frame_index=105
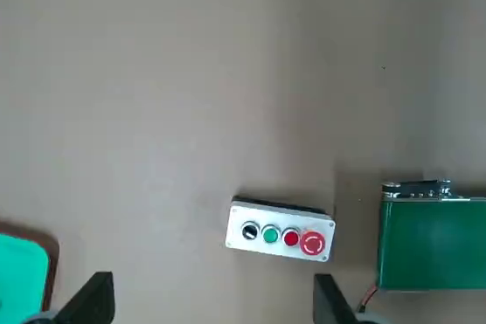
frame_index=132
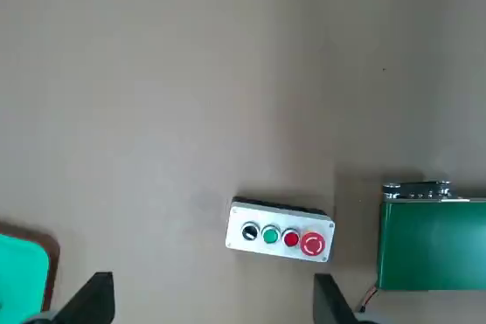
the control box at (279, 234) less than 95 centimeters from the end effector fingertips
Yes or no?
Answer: Yes.
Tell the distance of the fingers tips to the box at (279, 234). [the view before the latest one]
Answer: Roughly 39.4 centimeters.
